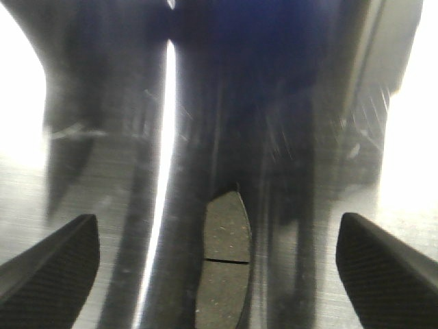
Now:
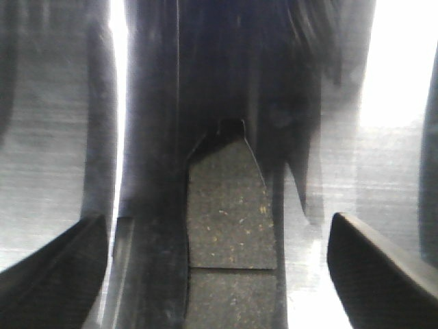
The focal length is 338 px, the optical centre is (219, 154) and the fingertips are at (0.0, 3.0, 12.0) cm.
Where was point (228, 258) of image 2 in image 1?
[223, 254]
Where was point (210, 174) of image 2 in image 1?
[217, 207]
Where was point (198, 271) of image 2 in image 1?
[207, 260]
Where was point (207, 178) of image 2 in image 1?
[216, 209]
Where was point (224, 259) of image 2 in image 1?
[221, 254]
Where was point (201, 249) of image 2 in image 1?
[210, 248]
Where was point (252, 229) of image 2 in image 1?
[237, 238]
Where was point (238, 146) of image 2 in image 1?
[232, 193]
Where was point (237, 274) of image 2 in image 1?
[228, 263]
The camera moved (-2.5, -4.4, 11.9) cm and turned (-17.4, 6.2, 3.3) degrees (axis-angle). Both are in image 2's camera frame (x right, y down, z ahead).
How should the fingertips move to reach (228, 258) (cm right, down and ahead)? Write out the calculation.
In image 1: (223, 254)
Lens distortion: small
With the camera's turn undone = (223, 254) rotated by (17.4, -6.2, -3.3) degrees = (189, 149)
Disparity in y = 149 - 258 = -109 px
Pixels from centre = 149 - 154 = -5 px
Depth = (focal length × move down - pixels from centre × move ahead) / disparity = (338 × (-4.4) - (-5) × 11.9) / (-109) = (-1487.2 - (-59.5)) / (-109) = -1427.7 / (-109) = 13.1 cm
Right of the camera = (x - centre x) × depth / focal length = (228 - 219) × 13.1 / 338 = 0.3 cm
Down from the camera = (y - centre y) × depth / focal length = (258 - 154) × 13.1 / 338 = 4.0 cm
Offset = (right, down, depth) - fingertips = (0.3, 4.0, 13.1) - (0.0, 3.0, 12.0) = (0.3, 1.0, 1.1) cm
Between the fingers? maybe
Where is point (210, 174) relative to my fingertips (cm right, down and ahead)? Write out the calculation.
In image 1: (217, 207)
Lens distortion: small
With the camera's turn undone = (217, 207) rotated by (17.4, -6.2, -3.3) degrees = (180, 105)
Disparity in y = 105 - 174 = -69 px
Pixels from centre = 105 - 154 = -49 px
Depth = (focal length × move down - pixels from centre × move ahead) / disparity = (338 × (-4.4) - (-49) × 11.9) / (-69) = (-1487.2 - (-583.1)) / (-69) = -904.1 / (-69) = 13.1 cm
Right of the camera = (x - centre x) × depth / focal length = (210 - 219) × 13.1 / 338 = -0.3 cm
Down from the camera = (y - centre y) × depth / focal length = (174 - 154) × 13.1 / 338 = 0.8 cm
Offset = (right, down, depth) - fingertips = (-0.3, 0.8, 13.1) - (0.0, 3.0, 12.0) = (-0.3, -2.2, 1.1) cm
Between the fingers? no
